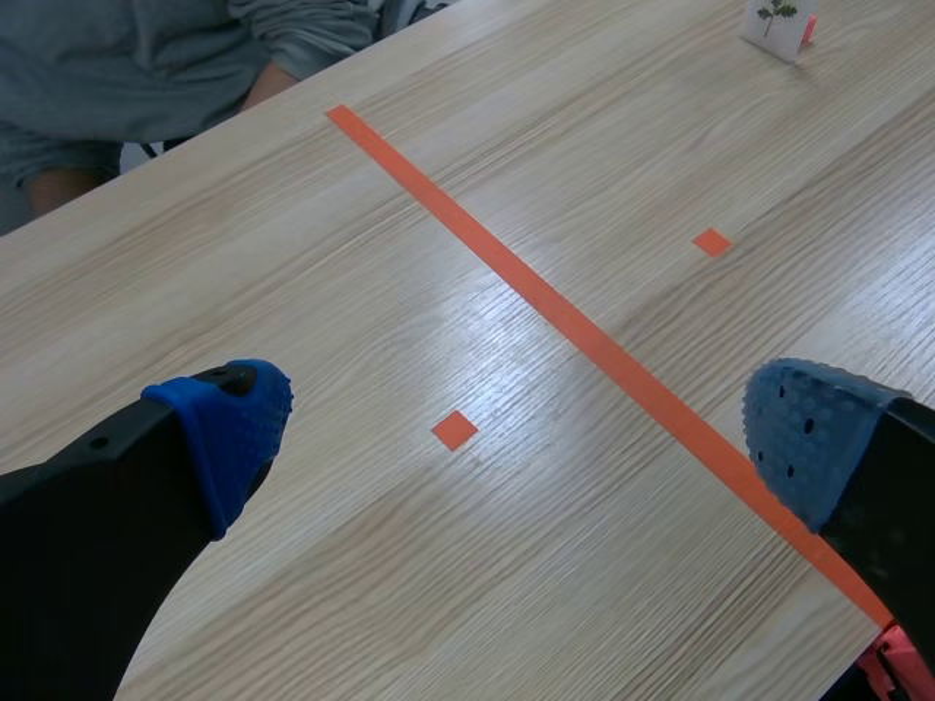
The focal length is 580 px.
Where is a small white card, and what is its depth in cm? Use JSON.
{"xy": [775, 24], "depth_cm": 47.2}
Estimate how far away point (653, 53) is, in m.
0.509
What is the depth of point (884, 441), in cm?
8.0
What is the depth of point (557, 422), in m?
0.333
